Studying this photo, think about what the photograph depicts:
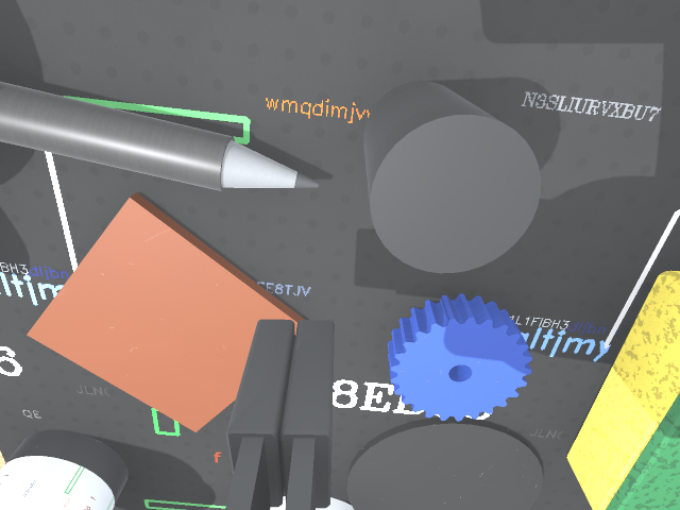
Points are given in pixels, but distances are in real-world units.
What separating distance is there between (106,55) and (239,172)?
0.06m

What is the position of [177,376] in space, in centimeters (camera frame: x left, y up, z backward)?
(7.3, -5.5, -18.7)

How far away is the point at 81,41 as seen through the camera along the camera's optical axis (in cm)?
12.7

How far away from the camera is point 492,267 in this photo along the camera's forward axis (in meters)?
0.16

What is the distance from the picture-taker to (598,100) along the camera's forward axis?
0.13 m

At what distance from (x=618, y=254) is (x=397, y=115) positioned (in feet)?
0.38

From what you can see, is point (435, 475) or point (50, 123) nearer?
point (50, 123)

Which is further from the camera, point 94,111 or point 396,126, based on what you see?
point 94,111

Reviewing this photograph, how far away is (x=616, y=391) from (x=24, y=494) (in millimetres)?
264

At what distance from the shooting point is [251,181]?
0.433 ft

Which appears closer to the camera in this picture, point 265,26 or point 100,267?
point 265,26

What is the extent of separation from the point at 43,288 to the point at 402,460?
185mm

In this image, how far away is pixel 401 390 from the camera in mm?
173

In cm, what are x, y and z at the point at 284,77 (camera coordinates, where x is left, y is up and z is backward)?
(1.8, 5.6, -13.0)

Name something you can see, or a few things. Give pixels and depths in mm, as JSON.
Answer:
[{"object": "tile", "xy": [159, 316], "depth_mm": 170}, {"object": "coaster", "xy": [445, 468], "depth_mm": 215}, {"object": "marker", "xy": [136, 142], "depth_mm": 124}, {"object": "cylinder", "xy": [446, 179], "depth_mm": 85}, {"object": "gear", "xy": [453, 344], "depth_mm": 161}]

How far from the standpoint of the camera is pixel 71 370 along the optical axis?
0.636 ft

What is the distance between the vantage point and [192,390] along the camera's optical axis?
0.19 metres

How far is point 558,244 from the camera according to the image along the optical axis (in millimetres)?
156
